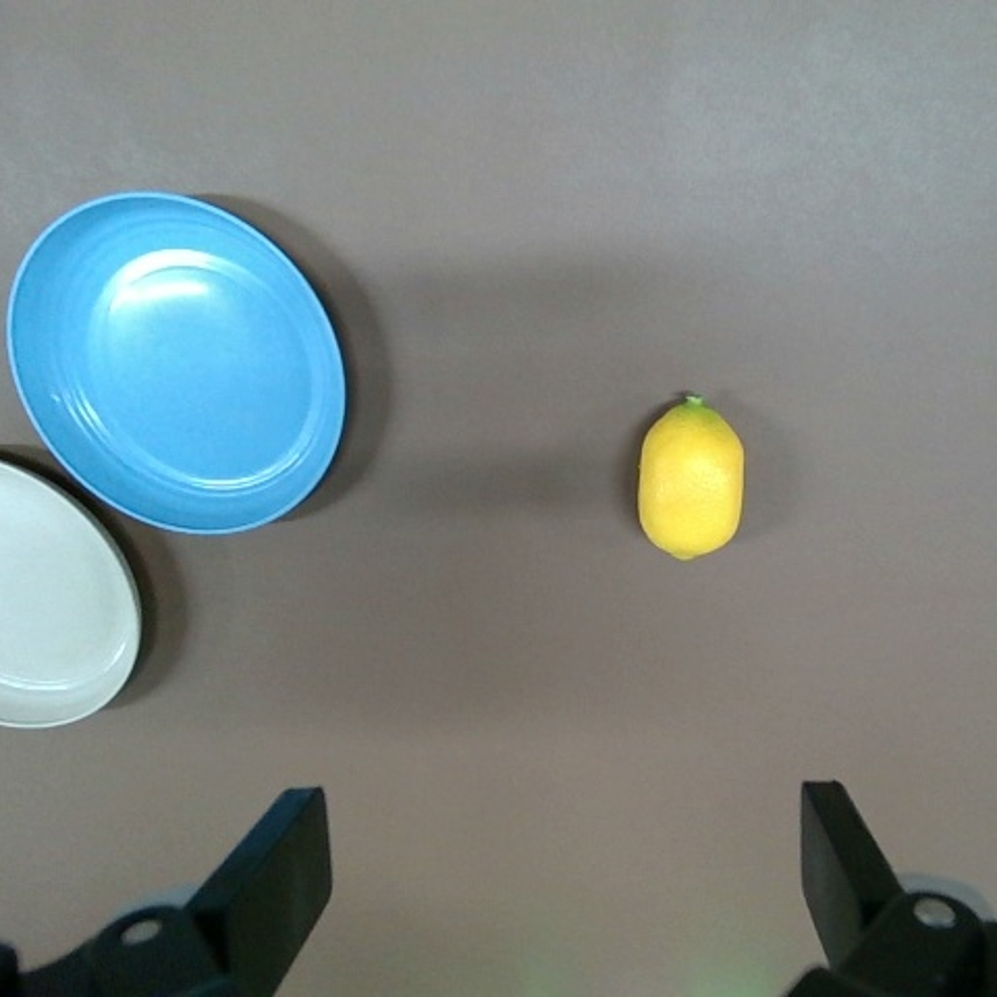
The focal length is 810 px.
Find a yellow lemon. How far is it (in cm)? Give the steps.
Pixel: (692, 480)
Edges: (690, 395), (690, 559)
Size in the image = 559 - 395 = 164 px
True size: about 9.2 cm
Depth = focal length * true size / size in the image = 810 * 9.2 / 164 = 45.4 cm
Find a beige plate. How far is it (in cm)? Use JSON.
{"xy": [32, 590], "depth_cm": 53.0}
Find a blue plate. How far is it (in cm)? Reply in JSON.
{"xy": [173, 356], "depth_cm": 47.5}
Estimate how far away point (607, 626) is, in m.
0.523
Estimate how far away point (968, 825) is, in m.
0.557
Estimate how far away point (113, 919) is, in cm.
64.0
